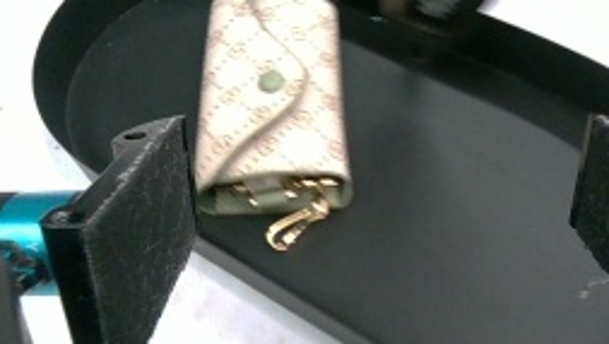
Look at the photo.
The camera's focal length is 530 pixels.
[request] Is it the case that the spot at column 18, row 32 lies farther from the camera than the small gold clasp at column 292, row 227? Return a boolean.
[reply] true
